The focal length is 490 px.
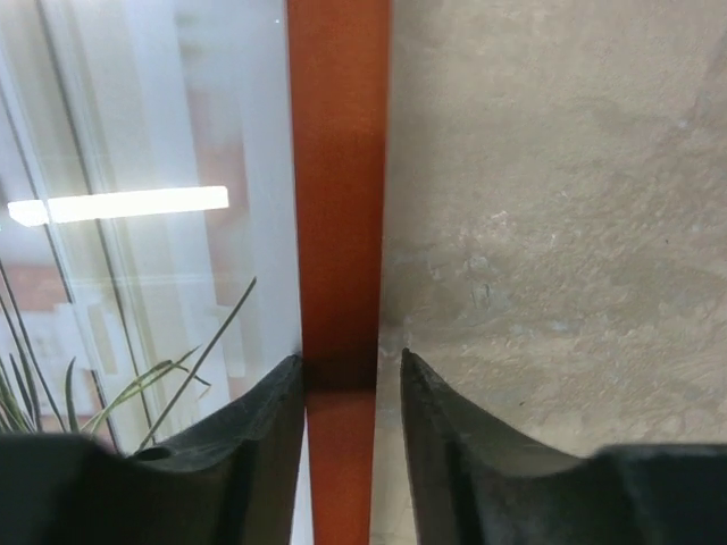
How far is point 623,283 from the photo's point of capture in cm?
14.6

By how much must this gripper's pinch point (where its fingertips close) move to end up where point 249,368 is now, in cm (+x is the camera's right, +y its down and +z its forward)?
(-3.2, 0.2, 0.5)

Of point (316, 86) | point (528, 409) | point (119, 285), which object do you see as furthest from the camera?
point (528, 409)

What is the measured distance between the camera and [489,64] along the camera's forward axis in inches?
4.53

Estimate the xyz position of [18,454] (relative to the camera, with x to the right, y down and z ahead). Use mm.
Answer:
(-23, 12, 32)

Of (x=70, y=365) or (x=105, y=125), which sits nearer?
(x=105, y=125)

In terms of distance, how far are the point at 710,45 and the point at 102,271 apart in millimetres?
161

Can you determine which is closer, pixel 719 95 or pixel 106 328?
pixel 719 95

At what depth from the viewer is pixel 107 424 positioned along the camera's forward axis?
0.159 meters

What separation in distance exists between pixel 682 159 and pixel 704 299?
0.159 ft

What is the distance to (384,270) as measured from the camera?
0.142 m

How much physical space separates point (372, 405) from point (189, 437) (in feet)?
0.228

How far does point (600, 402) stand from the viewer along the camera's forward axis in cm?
17.0

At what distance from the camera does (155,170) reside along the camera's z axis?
0.390ft

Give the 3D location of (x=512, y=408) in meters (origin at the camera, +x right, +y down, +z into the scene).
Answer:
(0.052, 0.047, 0.170)

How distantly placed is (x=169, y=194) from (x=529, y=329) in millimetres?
111

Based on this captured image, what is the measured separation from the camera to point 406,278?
5.64 inches

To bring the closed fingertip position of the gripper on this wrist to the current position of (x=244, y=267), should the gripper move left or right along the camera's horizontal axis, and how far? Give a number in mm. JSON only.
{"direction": "left", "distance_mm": 29}

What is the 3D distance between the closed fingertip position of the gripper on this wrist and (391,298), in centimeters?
2.4

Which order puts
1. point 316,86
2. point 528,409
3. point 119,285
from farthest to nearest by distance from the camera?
1. point 528,409
2. point 119,285
3. point 316,86

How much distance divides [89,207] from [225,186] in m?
0.035

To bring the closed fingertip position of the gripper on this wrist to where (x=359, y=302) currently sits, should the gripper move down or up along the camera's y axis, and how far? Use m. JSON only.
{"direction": "up", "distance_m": 0.021}

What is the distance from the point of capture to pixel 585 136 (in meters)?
0.124

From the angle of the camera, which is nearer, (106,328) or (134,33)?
(134,33)

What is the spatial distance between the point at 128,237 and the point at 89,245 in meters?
0.011

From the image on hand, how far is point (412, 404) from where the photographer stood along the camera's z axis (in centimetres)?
12.0

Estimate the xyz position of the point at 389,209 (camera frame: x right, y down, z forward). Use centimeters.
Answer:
(0.7, -1.7, 13.2)
